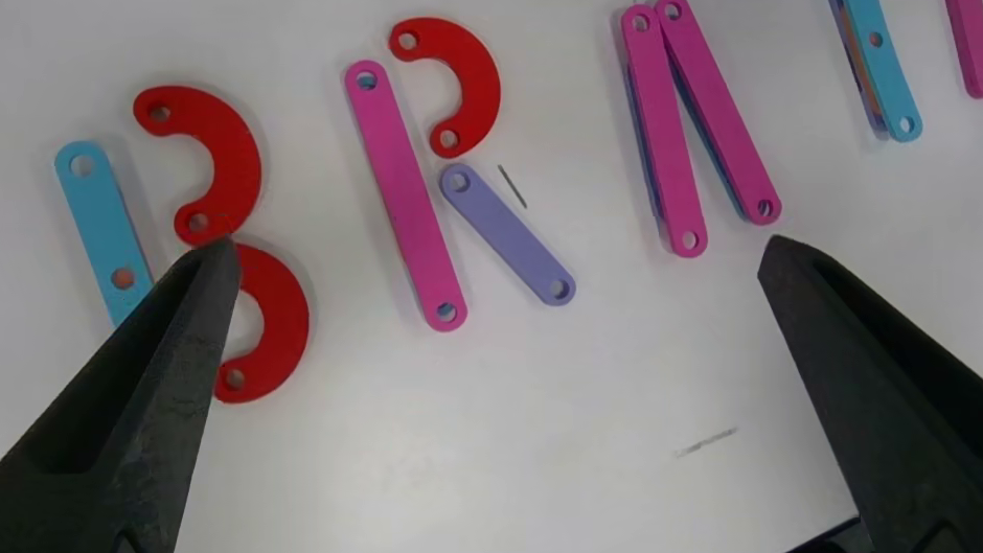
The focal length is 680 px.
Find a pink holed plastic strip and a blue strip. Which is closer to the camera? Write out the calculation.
Pink holed plastic strip: pixel (689, 49), depth ≈ 34.5 cm
Blue strip: pixel (89, 185), depth ≈ 28.1 cm
Depths: 28.1 < 34.5
Closer to the camera: blue strip
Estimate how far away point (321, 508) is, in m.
0.310
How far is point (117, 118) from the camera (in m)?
0.296
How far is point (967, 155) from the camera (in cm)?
39.5
